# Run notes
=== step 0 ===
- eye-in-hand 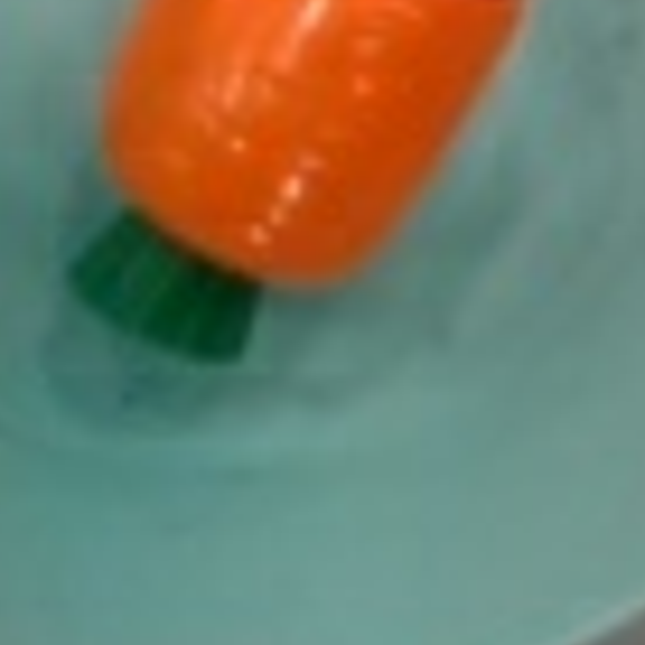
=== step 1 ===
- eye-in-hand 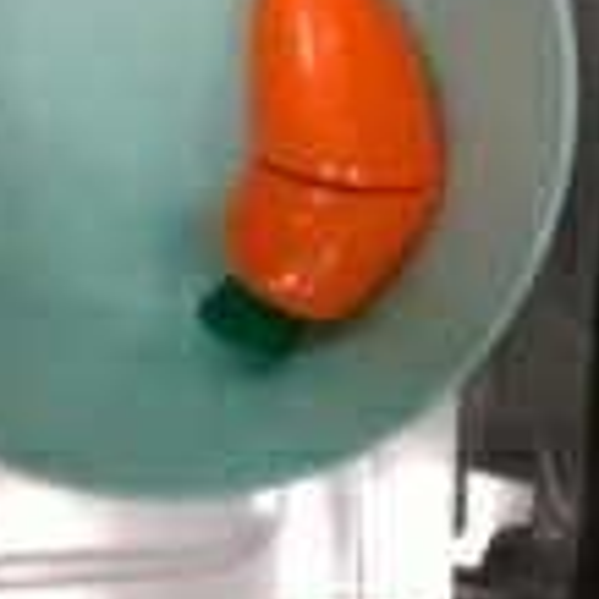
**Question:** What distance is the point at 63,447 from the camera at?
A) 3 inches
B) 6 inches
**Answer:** B

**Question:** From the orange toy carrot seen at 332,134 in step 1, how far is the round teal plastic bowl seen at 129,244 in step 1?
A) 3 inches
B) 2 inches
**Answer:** B

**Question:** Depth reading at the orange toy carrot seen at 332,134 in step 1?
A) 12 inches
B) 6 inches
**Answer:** B

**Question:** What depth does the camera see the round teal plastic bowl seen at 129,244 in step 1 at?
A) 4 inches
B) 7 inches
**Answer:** B

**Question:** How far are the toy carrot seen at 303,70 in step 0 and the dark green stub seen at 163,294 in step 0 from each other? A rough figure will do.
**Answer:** 1 inch.

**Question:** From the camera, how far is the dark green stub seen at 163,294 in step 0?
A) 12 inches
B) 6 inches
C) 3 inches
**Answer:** B

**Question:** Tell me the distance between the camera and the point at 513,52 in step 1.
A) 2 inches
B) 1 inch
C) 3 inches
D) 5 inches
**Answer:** D

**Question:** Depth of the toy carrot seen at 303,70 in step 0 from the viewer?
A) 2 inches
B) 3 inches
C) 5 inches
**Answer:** C

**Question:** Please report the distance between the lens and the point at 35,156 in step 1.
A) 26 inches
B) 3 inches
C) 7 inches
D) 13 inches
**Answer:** C

